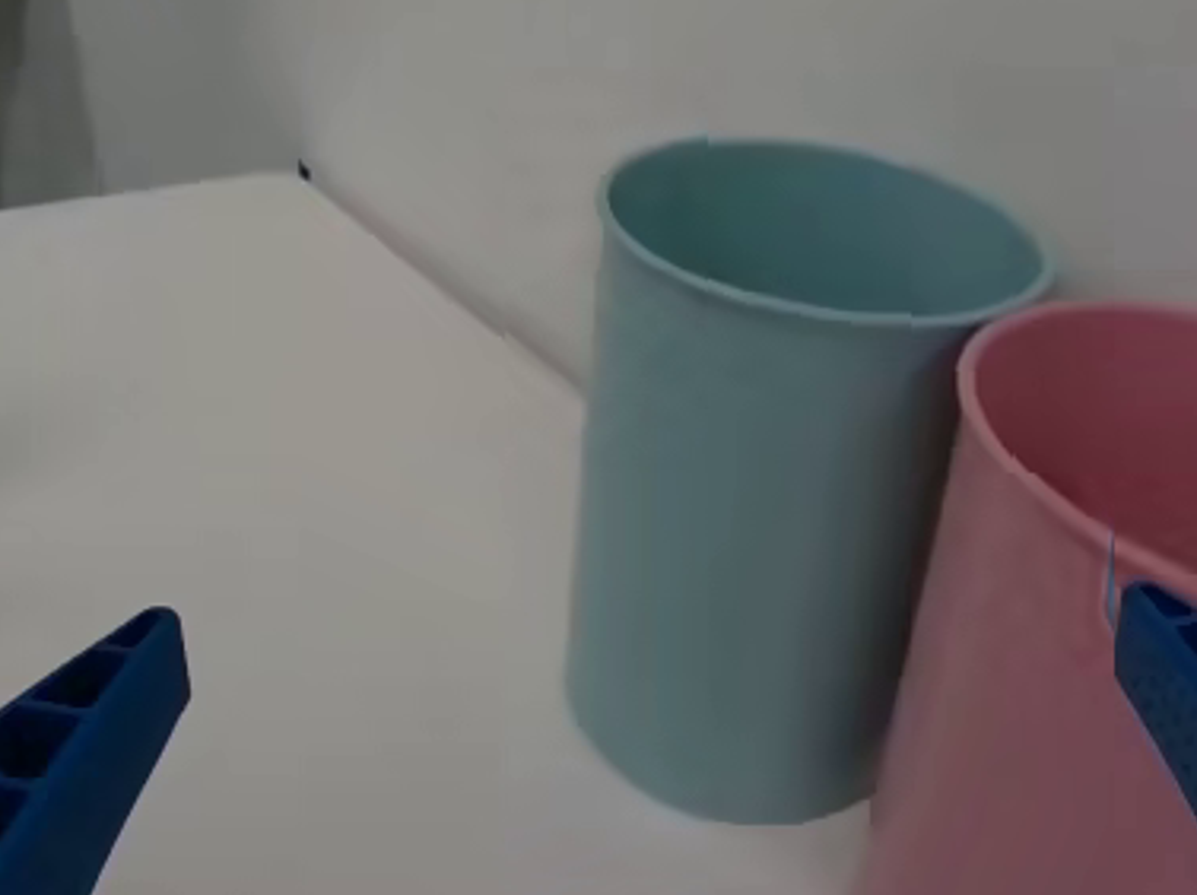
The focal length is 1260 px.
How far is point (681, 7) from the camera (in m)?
0.62
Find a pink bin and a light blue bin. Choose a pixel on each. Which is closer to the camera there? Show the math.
Pink bin: at (1135, 782), depth: about 30.4 cm
Light blue bin: at (769, 528), depth: about 41.5 cm
Compare the depths: 30.4 < 41.5
Answer: pink bin
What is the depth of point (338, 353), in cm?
76.0
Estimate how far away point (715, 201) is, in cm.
51.9
